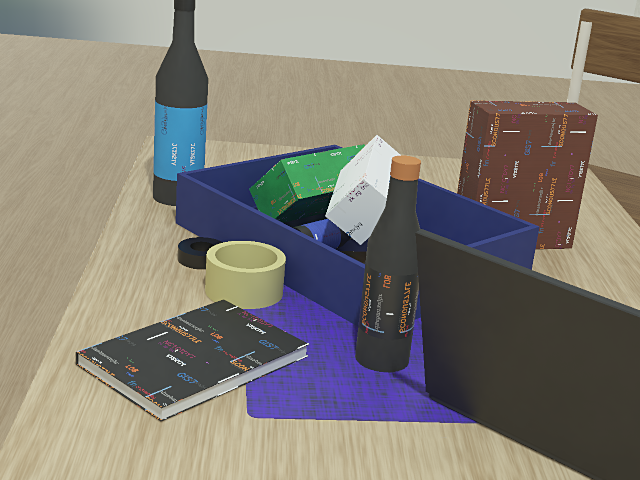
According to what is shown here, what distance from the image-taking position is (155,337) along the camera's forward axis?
108.8cm

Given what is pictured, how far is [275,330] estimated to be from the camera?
3.698 ft

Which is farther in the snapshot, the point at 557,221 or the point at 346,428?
the point at 557,221

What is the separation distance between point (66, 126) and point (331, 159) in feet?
9.501

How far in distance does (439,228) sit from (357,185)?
24.5 centimetres

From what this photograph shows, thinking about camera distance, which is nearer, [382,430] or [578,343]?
[578,343]

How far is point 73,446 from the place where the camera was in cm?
92.1

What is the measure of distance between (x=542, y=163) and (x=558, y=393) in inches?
22.26

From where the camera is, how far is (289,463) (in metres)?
0.925

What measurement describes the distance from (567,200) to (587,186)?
337 mm

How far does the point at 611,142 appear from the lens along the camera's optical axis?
460.5 centimetres

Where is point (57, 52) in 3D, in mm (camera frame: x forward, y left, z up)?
(5324, 1380, 986)

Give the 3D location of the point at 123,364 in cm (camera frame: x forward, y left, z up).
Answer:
(103.0, 20.0, -12.7)

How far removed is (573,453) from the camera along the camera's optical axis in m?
0.940

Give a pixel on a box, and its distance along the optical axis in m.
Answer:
(301,184), 1.392 m

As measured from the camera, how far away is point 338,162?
1.448 m

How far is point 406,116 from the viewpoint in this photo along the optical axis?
4.722 m

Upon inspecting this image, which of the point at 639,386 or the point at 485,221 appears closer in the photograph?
the point at 639,386
